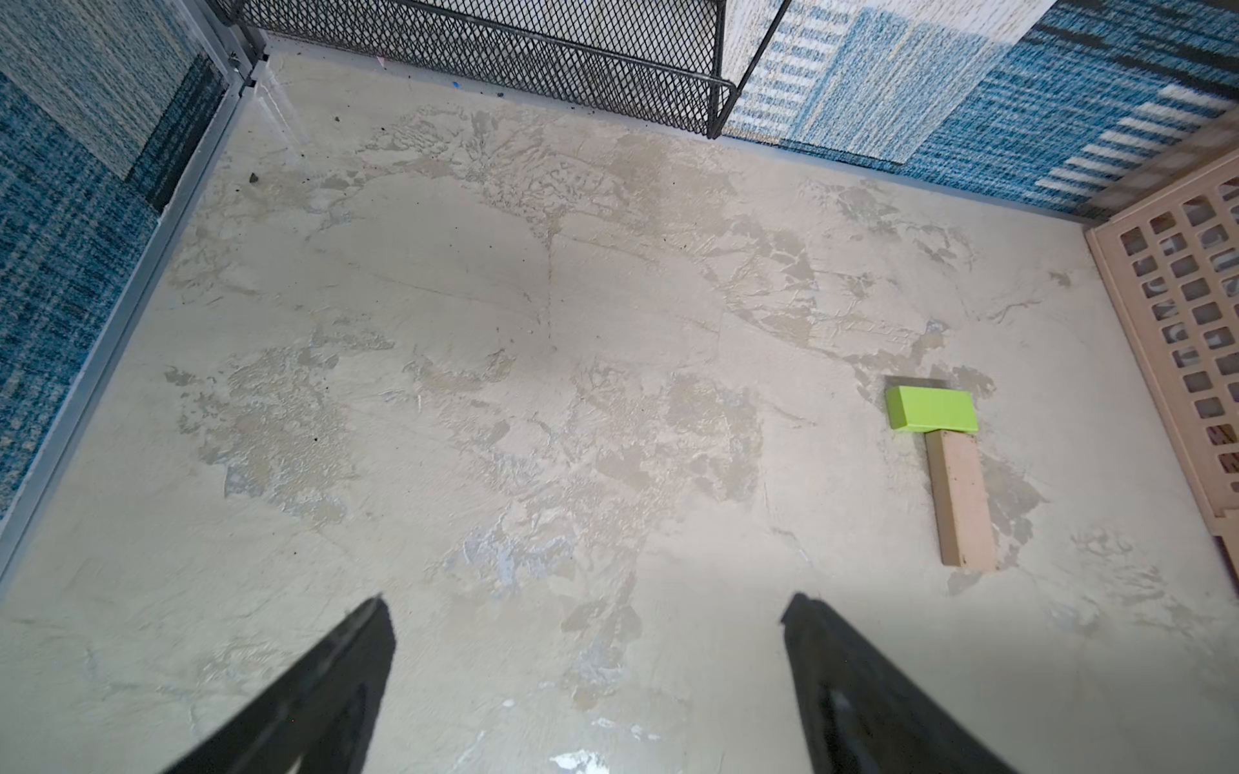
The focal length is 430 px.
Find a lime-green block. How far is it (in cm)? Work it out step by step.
Pixel: (923, 409)
Edges: (888, 409), (974, 410)
Span in pixels = √((974 - 888)² + (410 - 409)²) = 86 px
True span ≈ 6.6 cm
Distance from the camera = focal length × true span / span in pixels = 430 × 6.6 / 86 = 33.0 cm
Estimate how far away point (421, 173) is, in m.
0.338
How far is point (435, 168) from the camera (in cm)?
34.2
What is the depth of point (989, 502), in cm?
32.4
